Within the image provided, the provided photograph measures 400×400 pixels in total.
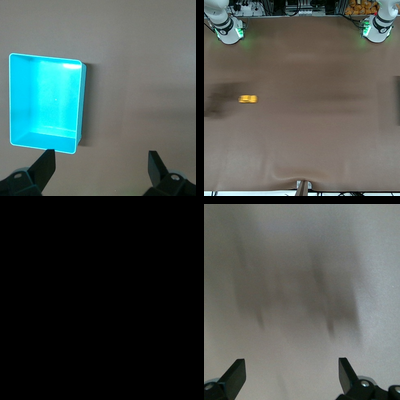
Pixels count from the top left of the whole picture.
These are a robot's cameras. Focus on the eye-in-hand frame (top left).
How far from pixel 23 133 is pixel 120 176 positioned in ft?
1.414

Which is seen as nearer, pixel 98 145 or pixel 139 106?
pixel 139 106

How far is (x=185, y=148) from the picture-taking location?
0.592 meters

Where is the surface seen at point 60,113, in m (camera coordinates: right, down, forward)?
(-0.146, 0.062, 0.648)

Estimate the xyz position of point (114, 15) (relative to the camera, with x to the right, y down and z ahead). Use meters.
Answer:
(0.059, -0.291, 0.556)

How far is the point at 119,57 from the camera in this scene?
1.892 ft

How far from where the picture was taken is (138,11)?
1.774 feet

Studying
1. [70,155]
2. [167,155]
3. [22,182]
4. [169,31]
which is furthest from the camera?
[70,155]

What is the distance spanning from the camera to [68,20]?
23.03 inches

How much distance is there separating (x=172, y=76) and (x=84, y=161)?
0.488m

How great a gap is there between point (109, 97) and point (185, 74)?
0.953ft

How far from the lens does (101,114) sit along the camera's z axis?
2.044 feet

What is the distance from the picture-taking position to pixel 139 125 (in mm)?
606

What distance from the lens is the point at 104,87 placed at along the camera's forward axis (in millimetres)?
604

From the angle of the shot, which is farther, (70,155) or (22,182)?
(70,155)

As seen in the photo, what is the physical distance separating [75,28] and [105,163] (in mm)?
544

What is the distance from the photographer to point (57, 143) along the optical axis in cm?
61.0
